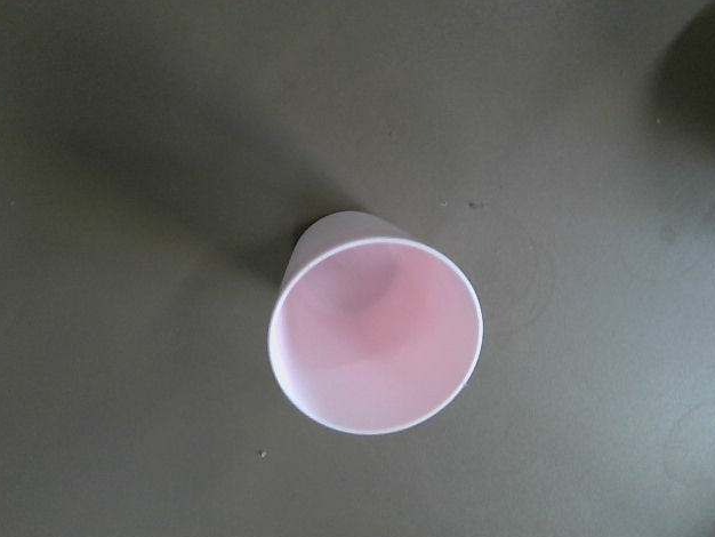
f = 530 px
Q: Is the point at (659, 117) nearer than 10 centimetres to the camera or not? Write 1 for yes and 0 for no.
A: 0
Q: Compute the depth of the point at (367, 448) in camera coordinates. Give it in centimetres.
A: 30.1 centimetres
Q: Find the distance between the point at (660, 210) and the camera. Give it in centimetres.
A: 28.1 centimetres
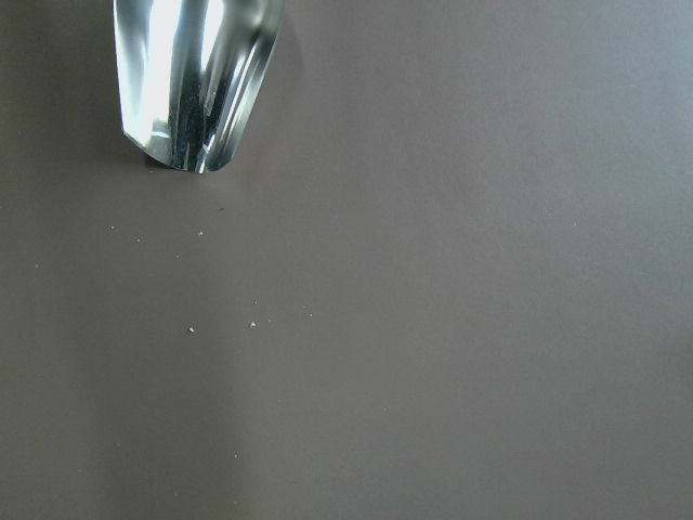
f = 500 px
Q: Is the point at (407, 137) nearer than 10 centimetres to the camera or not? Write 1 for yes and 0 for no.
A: 0
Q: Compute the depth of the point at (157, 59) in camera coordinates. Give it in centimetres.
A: 29.4 centimetres
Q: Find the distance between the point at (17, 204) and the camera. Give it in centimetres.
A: 31.9 centimetres
